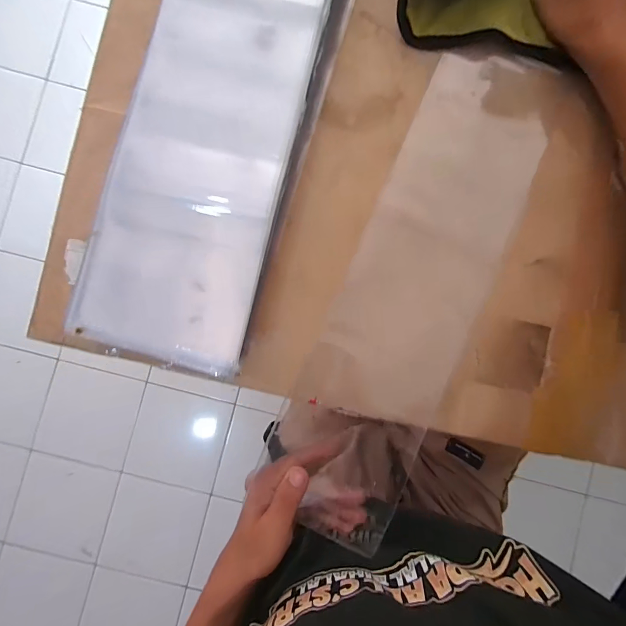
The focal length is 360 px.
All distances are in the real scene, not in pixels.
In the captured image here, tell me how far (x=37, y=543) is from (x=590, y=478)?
174.1cm

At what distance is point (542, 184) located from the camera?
312 mm

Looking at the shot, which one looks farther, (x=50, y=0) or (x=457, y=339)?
(x=50, y=0)

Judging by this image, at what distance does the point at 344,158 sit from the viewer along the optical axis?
31.1 cm

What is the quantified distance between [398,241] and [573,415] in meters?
0.21

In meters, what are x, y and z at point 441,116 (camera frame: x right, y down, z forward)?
(0.114, -0.174, 0.317)

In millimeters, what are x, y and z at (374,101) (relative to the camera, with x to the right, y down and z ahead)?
(55, -187, 316)

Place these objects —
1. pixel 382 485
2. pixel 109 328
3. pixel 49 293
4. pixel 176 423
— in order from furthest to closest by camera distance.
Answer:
pixel 176 423 → pixel 382 485 → pixel 49 293 → pixel 109 328

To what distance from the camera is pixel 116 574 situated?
1284mm

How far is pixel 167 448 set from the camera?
1.38 metres

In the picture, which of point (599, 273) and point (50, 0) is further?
point (50, 0)

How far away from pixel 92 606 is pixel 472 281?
67.05 inches

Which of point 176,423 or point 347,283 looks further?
point 176,423

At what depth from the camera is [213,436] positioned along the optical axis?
1519 mm

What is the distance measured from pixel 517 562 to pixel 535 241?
25.8 centimetres

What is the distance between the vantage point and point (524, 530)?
66.4 cm

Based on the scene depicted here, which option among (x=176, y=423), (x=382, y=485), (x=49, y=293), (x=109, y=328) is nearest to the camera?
(x=109, y=328)

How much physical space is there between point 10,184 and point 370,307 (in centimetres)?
180.8

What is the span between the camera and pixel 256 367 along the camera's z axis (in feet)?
1.00

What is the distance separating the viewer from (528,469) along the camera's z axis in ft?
2.24

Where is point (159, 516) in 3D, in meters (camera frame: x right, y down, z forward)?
(-0.587, 0.782, 1.374)

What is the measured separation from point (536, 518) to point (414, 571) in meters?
0.54

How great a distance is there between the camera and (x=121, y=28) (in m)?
0.32
